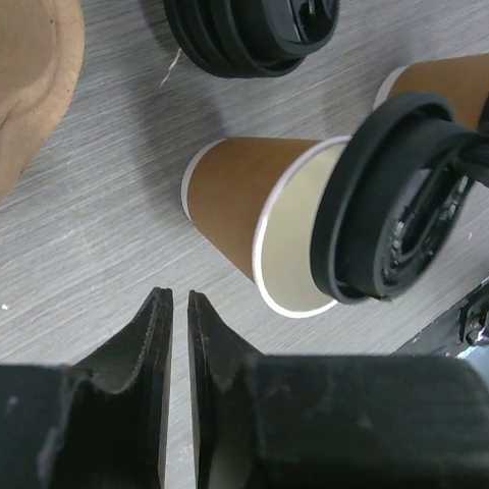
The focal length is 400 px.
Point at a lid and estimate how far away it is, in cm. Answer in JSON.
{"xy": [393, 199], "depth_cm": 12.9}
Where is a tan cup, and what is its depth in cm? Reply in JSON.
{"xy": [253, 191], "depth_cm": 17.6}
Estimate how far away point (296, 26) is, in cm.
19.3
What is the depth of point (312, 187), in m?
0.170
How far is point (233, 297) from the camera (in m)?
0.303
